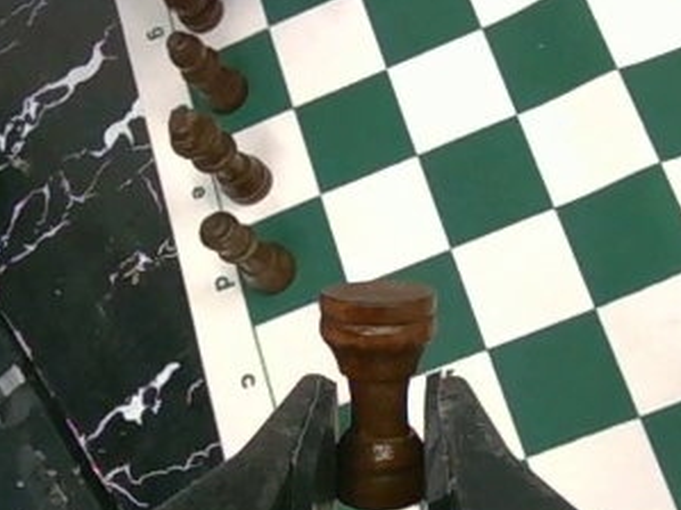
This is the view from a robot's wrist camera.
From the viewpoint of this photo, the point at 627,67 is 327 mm away.
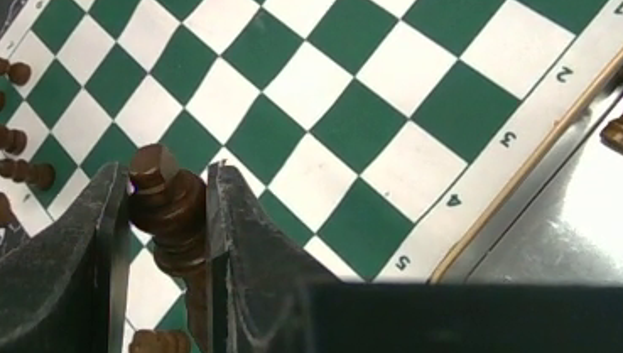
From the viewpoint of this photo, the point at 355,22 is 382 mm away.
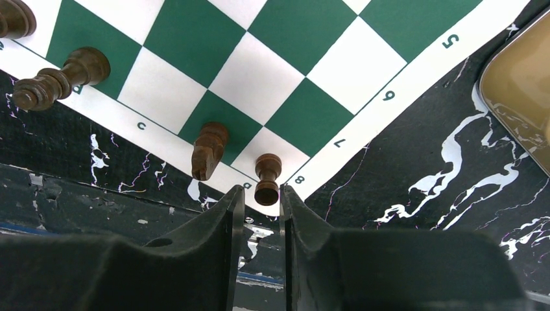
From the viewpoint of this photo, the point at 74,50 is 134 mm away.
